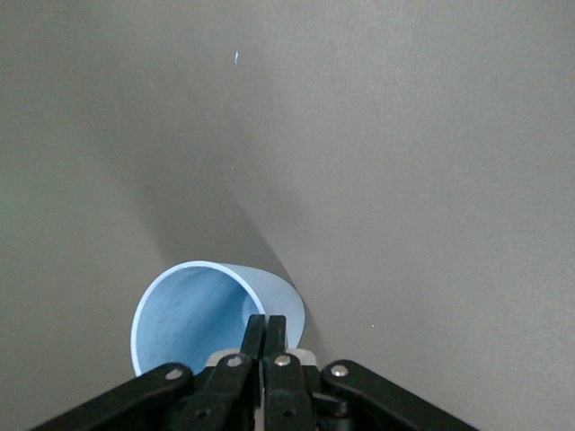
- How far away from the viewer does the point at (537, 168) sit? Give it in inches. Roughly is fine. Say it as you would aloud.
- nine inches
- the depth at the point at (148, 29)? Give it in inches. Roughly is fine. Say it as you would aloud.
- eleven inches
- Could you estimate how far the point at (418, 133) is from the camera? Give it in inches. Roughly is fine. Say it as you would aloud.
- nine inches
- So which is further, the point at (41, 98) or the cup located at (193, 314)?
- the point at (41, 98)
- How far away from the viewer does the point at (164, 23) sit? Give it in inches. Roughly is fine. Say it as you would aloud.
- eleven inches
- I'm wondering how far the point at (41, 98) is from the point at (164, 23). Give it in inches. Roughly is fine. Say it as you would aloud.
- five inches
